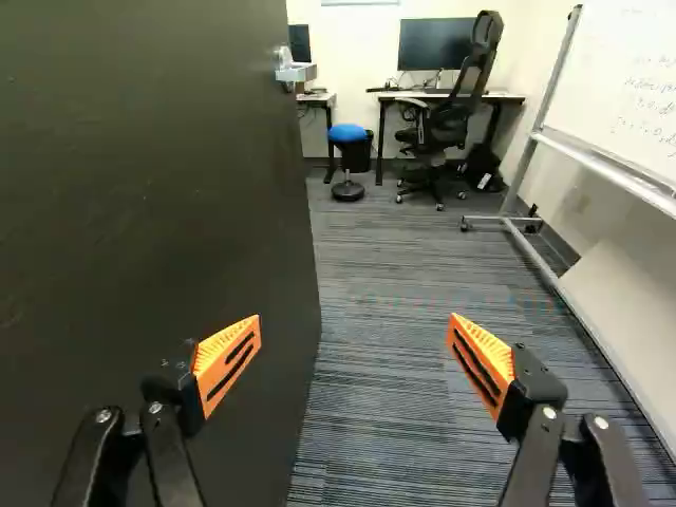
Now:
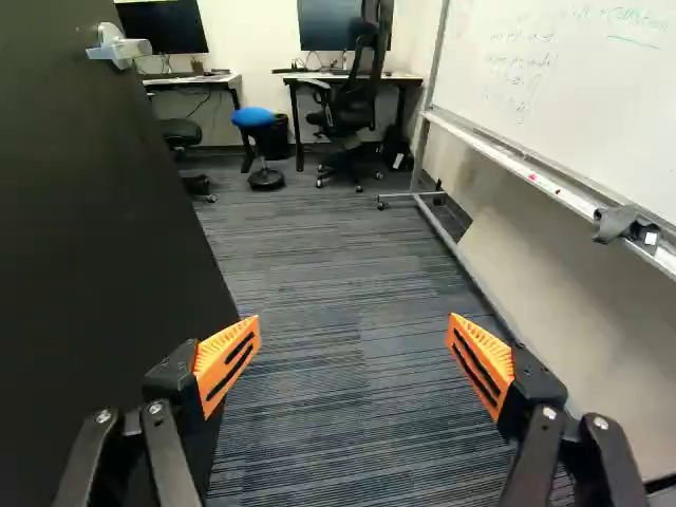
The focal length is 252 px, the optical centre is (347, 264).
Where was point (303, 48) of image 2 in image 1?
[400, 68]
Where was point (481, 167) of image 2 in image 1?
[596, 195]
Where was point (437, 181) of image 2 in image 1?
[532, 206]
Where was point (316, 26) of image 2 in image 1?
[416, 47]
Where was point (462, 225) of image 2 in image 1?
[562, 258]
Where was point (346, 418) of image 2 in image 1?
[430, 453]
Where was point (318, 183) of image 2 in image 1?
[398, 198]
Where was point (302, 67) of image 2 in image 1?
[395, 86]
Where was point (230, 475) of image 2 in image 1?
[311, 482]
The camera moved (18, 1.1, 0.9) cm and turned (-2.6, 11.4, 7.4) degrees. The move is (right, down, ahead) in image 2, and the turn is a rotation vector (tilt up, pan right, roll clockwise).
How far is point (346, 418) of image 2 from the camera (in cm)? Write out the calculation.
Match in image 1: (430, 453)
Lens distortion: small
Corrected for the turn = (430, 453) rotated by (2.6, -11.4, -7.4) degrees = (396, 419)
Disparity in x = 396 - 346 = 50 px
Pixels from centre = 396 - 347 = 49 px
Depth = (focal length * move right - pixels from centre * move ahead) / disparity = (252 * 18 - 49 * 0.9) / 50 = (4536 - 44.1) / 50 = 4491.9 / 50 = 89.8 cm
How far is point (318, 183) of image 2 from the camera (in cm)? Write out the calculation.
Match in image 1: (398, 198)
Lens distortion: small
Corrected for the turn = (398, 198) rotated by (2.6, -11.4, -7.4) degrees = (338, 184)
Disparity in x = 338 - 318 = 20 px
Pixels from centre = 338 - 347 = -9 px
Depth = (focal length * move right - pixels from centre * move ahead) / disparity = (252 * 18 - (-9) * 0.9) / 20 = (4536 - (-8.1)) / 20 = 4544.1 / 20 = 227.2 cm
